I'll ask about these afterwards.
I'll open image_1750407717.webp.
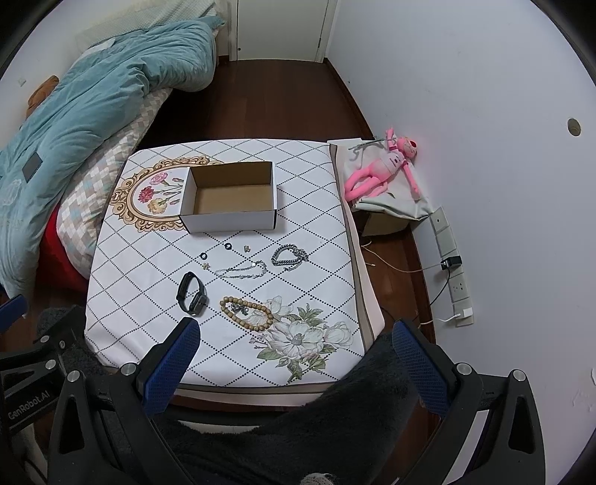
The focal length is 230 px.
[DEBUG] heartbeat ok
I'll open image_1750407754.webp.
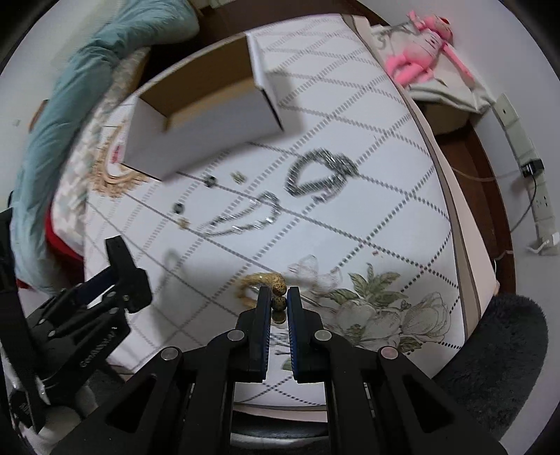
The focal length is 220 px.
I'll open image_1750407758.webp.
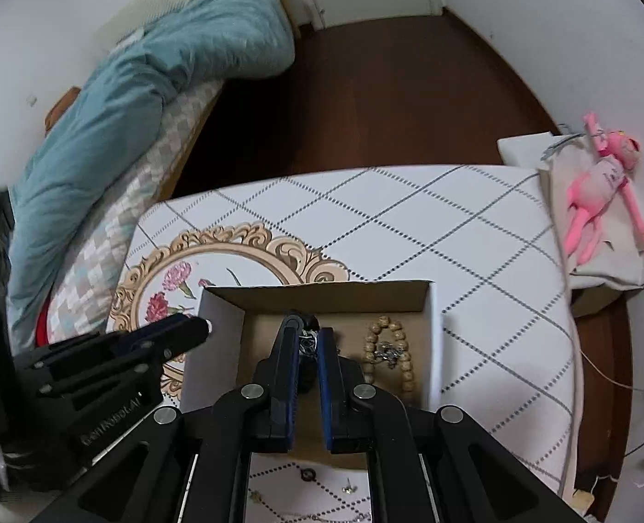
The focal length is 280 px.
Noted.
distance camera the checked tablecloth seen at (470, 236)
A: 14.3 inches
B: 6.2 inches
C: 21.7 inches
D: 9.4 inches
D

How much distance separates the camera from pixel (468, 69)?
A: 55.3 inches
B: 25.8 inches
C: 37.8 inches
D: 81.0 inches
C

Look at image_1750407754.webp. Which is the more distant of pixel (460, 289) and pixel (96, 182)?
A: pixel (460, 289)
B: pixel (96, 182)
B

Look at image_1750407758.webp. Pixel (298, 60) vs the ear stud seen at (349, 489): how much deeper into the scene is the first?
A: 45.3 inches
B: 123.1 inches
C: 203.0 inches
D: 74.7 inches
A

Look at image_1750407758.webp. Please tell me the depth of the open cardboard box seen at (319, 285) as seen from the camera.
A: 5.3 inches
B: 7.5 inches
B

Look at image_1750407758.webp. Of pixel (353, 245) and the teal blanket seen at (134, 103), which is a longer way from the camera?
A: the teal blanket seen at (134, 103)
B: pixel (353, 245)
A

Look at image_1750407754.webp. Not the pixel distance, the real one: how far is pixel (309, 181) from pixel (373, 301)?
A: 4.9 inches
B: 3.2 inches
A

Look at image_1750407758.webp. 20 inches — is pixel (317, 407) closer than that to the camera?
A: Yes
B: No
A

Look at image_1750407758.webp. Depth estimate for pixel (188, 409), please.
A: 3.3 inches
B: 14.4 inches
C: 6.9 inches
C

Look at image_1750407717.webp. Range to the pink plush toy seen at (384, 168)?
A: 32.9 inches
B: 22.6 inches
A

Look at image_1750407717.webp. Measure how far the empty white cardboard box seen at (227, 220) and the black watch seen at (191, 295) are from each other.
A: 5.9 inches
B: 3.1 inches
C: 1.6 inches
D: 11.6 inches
A

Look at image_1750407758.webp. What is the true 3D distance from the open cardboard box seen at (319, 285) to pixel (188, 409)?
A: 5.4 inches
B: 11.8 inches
A

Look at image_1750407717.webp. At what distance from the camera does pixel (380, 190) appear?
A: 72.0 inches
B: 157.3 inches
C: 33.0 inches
C

